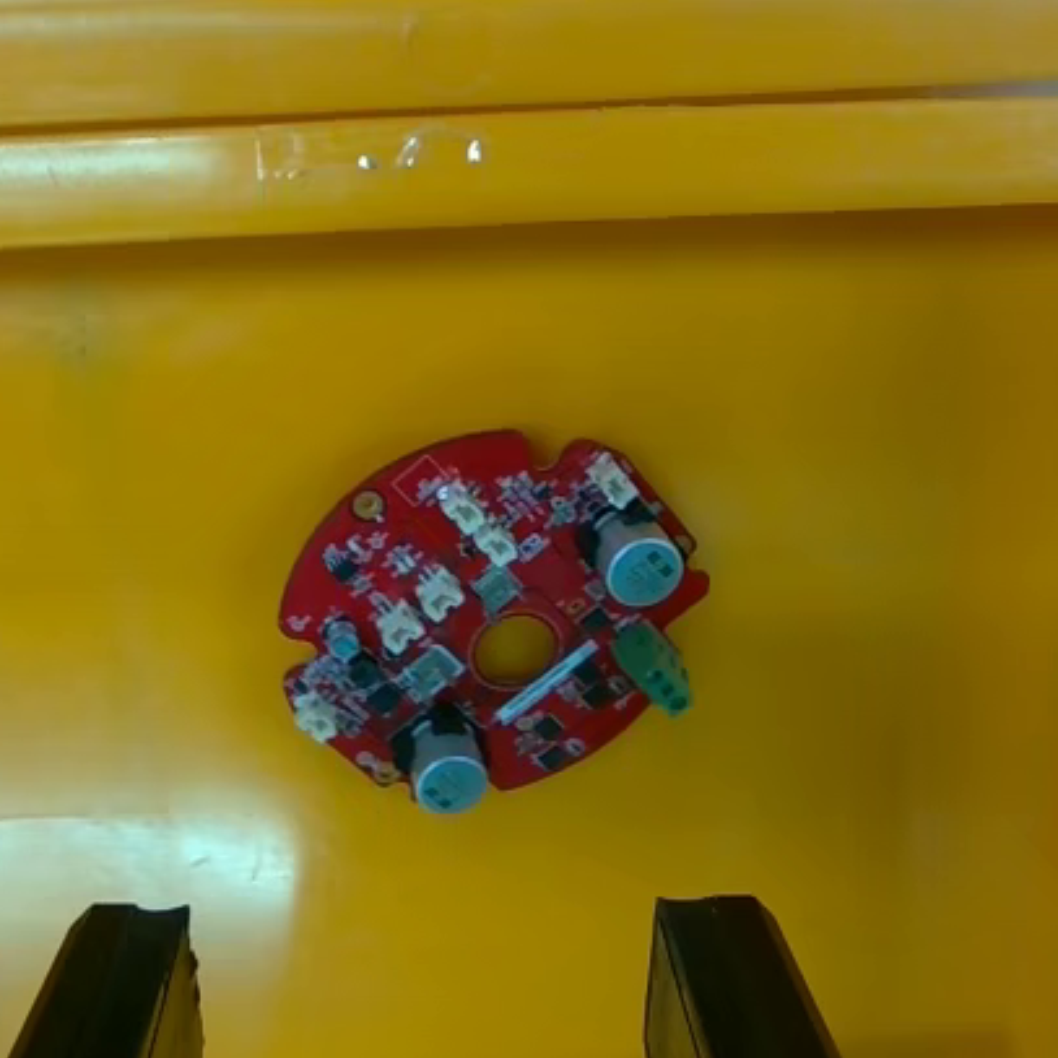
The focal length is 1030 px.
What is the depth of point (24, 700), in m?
0.234
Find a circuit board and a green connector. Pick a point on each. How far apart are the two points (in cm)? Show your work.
Circuit board: at (396, 599), depth ≈ 21.8 cm
Green connector: at (643, 656), depth ≈ 22.5 cm
Difference across the image ≈ 5.6 cm
Depth difference = 22.5 - 21.8 = 0.7 cm
Distance = √(difference across the image² + depth difference²) = √(5.6² + 0.7²) = 5.6 cm
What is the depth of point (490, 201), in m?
0.144
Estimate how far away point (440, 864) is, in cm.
25.3
